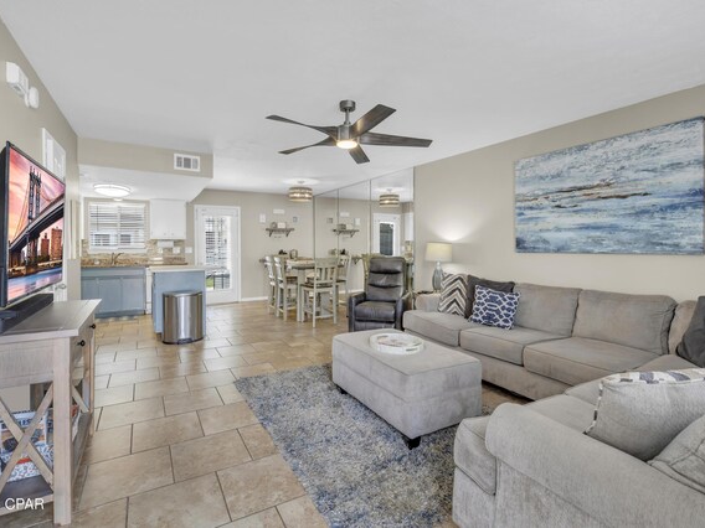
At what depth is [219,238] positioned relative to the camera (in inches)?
314

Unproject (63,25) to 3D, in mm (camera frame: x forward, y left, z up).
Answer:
(2088, 1620, 1340)

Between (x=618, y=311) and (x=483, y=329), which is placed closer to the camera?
(x=618, y=311)

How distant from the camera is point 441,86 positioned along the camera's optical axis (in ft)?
9.27

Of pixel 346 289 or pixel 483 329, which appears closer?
pixel 483 329

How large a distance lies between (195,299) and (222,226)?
11.7ft

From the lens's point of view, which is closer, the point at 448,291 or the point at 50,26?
the point at 50,26

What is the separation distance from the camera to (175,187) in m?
5.64

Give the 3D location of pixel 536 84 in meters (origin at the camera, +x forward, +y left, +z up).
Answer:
(2.80, -1.39, 1.35)

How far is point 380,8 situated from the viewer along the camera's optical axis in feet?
6.26

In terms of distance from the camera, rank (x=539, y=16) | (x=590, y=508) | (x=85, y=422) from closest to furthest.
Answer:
(x=590, y=508), (x=539, y=16), (x=85, y=422)

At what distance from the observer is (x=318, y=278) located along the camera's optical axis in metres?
6.26

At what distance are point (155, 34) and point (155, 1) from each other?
0.33 m

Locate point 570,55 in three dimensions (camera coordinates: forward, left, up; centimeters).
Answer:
(237, -139, 133)

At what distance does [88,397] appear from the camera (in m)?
2.53

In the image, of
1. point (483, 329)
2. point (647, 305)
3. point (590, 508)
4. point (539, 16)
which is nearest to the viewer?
point (590, 508)

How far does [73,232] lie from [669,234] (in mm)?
5461

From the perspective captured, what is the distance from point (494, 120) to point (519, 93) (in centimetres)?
63

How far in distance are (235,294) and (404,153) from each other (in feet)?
16.8

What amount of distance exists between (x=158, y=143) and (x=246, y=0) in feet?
10.1

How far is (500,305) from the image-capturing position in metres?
3.63

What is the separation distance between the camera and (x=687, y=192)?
9.38ft

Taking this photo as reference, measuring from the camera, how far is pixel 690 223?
2.86 meters
